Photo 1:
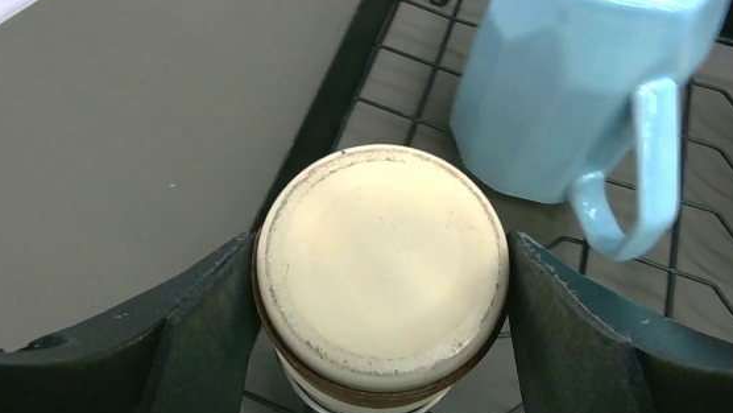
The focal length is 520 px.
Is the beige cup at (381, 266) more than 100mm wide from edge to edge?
No

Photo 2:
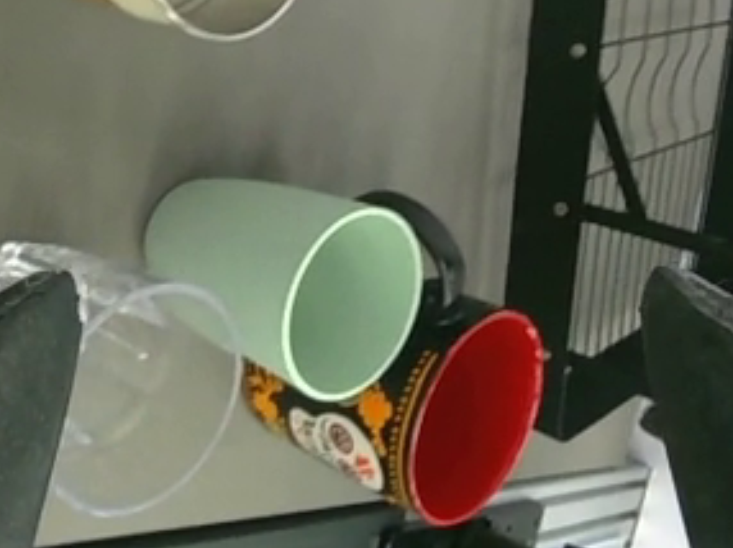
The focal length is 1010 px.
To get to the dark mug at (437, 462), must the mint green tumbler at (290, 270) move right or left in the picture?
right

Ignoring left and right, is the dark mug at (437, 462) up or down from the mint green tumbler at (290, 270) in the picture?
down

